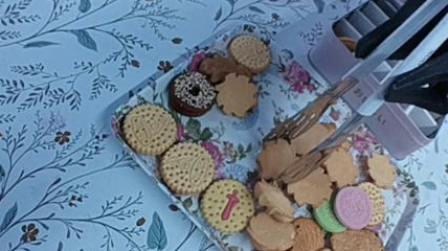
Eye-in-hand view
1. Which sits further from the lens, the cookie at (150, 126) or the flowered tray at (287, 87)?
The flowered tray
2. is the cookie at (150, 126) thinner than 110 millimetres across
Yes
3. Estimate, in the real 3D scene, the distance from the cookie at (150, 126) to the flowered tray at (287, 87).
16.5 centimetres
